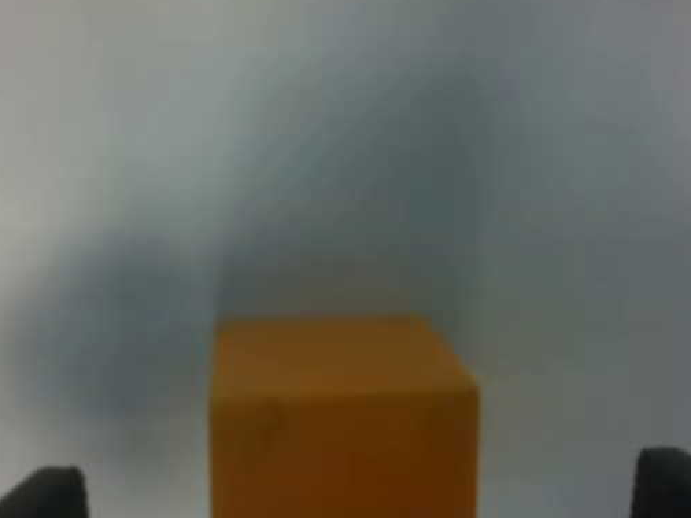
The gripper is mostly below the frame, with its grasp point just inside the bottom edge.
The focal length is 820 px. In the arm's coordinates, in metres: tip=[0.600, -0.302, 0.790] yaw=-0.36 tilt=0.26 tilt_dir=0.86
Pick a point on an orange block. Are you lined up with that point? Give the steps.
Orange block: pixel (344, 418)
Where the gripper would land: (351, 504)
Offset right in the picture ≈ -0.001 m
Offset up in the picture ≈ 0.015 m
Picture right, in the arm's axes = (cos(yaw), sin(yaw)) = (cos(-0.36), sin(-0.36)) = (0.936, -0.352)
Picture up, in the arm's axes = (-sin(yaw), cos(yaw)) = (0.352, 0.936)
Move = offset right × picture right + offset up × picture up = -0.001 × (0.936, -0.352) + 0.015 × (0.352, 0.936) = (0.004, 0.014) m
Target = tip + move = (0.600, -0.302) + (0.004, 0.014) = (0.604, -0.288) m
Distance to move = √(0.004² + 0.014²) = 0.015 m
Lined up (within 0.02 m)? 0.015 < 0.02, so yes
